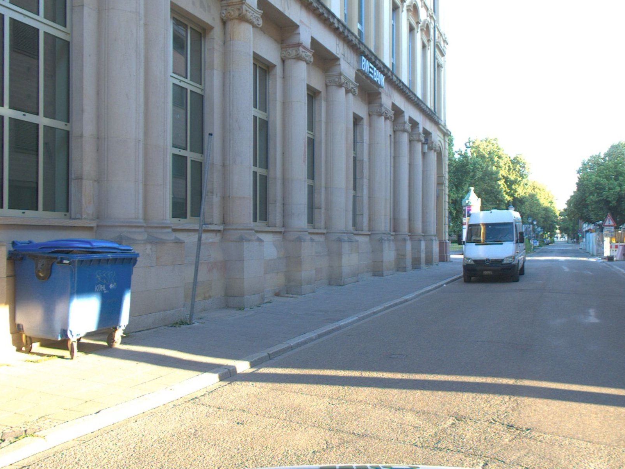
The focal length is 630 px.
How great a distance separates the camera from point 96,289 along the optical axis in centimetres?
783

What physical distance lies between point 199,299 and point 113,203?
114 inches

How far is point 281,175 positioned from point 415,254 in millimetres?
14031

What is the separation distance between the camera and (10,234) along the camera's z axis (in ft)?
26.3

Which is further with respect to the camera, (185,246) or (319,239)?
(319,239)

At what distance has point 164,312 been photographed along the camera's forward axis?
33.3 ft

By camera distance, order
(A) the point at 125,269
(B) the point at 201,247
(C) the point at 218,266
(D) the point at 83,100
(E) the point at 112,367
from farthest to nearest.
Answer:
(C) the point at 218,266
(B) the point at 201,247
(D) the point at 83,100
(A) the point at 125,269
(E) the point at 112,367

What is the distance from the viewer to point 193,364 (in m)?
7.80

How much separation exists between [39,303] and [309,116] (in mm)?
11952

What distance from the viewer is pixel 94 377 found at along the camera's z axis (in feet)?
22.9

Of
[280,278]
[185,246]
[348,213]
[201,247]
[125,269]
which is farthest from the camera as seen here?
[348,213]

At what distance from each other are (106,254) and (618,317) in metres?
9.58

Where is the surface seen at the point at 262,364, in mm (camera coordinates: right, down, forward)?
(-648, 1605, 8257)

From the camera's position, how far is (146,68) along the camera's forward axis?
33.4 feet

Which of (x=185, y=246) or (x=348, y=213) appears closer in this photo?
(x=185, y=246)

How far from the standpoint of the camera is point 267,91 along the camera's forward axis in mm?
15623

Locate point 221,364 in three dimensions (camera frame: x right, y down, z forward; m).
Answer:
(-1.13, 1.54, 7.91)

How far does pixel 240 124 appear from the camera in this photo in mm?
12969

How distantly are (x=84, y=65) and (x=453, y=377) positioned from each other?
6.71 metres

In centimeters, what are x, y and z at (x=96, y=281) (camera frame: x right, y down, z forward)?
(-264, 55, 783)

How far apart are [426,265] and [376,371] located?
23.1 metres

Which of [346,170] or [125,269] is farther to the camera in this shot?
[346,170]

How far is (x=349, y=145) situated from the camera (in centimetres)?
1923
